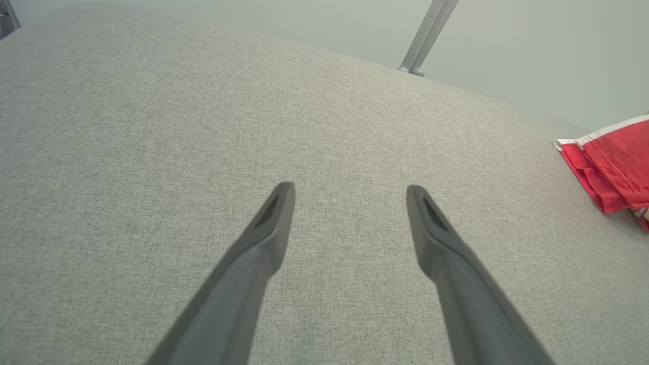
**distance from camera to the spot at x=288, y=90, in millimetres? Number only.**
305

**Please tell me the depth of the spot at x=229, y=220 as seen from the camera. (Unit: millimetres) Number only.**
203

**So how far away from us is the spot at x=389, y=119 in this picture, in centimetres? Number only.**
32.1

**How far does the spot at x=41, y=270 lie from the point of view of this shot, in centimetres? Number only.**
15.9

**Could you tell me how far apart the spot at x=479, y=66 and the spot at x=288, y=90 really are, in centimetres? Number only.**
66.4

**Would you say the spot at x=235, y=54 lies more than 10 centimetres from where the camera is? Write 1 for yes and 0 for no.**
1

